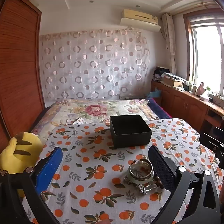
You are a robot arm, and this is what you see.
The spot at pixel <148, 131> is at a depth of 0.352 m.
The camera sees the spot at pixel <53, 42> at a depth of 1.577 m.
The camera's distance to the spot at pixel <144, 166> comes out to 0.260 m.
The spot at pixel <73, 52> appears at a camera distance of 1.773 m.
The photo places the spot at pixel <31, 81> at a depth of 0.884 m.
